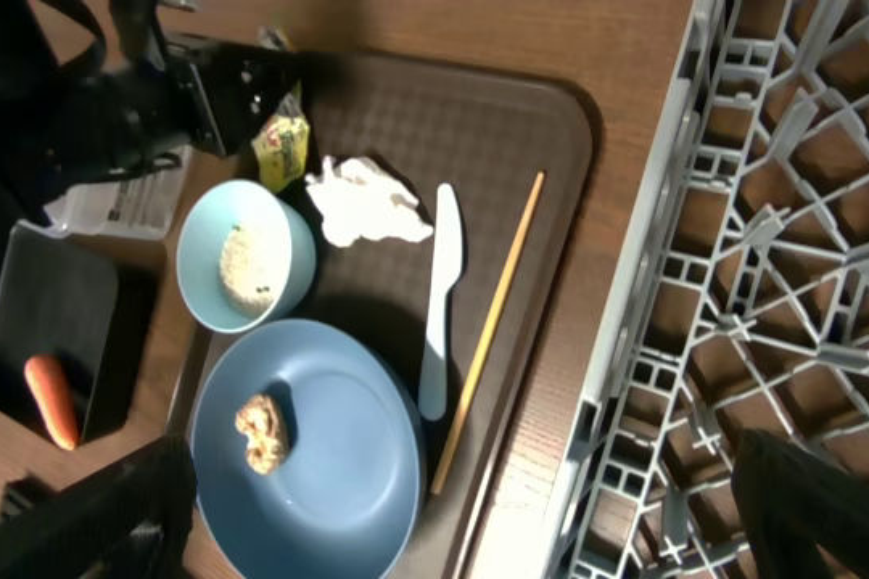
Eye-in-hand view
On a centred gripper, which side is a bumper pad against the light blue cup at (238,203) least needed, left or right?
Right.
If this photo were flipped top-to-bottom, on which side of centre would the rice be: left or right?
Left.
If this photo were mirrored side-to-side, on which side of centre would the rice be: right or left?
Right.
